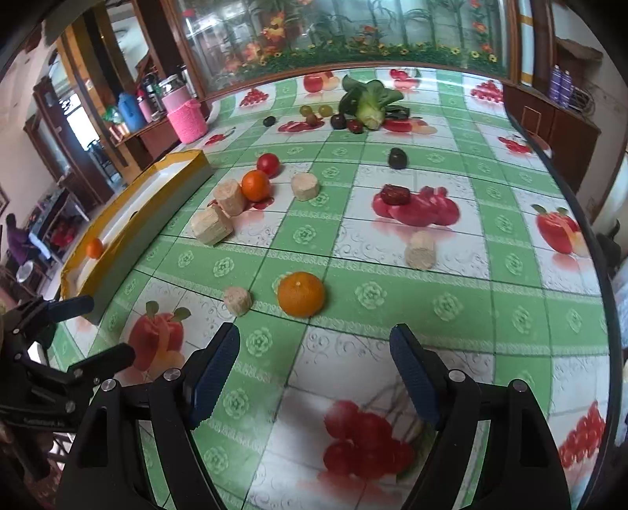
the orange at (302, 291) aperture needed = 0.032 metres
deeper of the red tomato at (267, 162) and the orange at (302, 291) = the red tomato
